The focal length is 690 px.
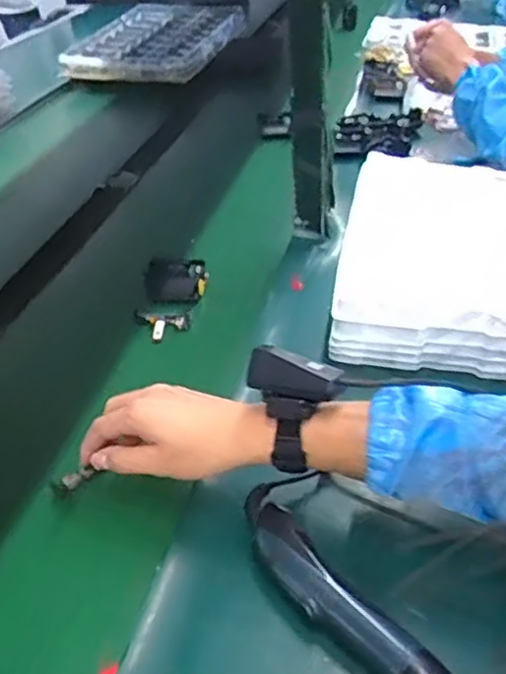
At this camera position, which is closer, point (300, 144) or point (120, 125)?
point (300, 144)

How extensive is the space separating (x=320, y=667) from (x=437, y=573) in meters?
0.120

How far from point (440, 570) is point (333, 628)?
10.4cm

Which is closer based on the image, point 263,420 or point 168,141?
point 263,420

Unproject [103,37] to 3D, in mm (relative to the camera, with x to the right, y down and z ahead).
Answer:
(-345, -695, 1671)

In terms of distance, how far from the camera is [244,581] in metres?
0.517

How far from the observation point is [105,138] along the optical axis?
1466 millimetres

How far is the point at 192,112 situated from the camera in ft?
5.106

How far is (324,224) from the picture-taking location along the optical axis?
0.927 metres

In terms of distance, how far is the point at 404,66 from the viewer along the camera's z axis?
4.731ft

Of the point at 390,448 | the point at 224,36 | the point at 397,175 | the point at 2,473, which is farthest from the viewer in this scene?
the point at 224,36

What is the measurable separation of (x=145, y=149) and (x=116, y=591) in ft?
3.813

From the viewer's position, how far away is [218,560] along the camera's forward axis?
0.532 meters

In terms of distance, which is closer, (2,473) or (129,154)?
(2,473)

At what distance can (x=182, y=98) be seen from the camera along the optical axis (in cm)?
154.8

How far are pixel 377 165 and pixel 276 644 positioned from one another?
0.731 meters

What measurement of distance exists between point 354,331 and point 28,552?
1.206 ft

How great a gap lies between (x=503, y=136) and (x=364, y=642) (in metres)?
0.815

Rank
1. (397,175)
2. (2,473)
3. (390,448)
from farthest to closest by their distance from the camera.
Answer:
1. (397,175)
2. (2,473)
3. (390,448)

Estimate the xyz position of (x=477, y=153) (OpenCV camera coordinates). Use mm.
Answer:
(353, -287, 1080)

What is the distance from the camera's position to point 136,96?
1.512 metres

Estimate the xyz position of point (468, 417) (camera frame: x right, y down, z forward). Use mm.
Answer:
(148, 55, 466)

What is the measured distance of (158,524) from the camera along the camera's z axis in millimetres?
594
